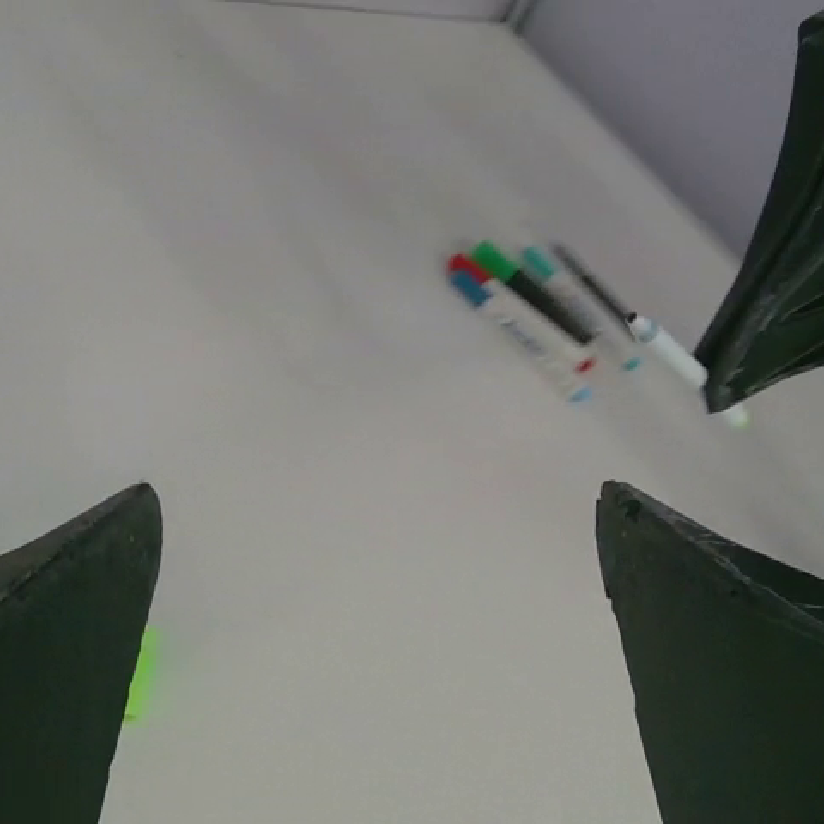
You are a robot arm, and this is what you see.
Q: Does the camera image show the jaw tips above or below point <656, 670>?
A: Above
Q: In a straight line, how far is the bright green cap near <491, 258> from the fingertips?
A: About 404 mm
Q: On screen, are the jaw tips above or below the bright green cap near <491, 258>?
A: Below
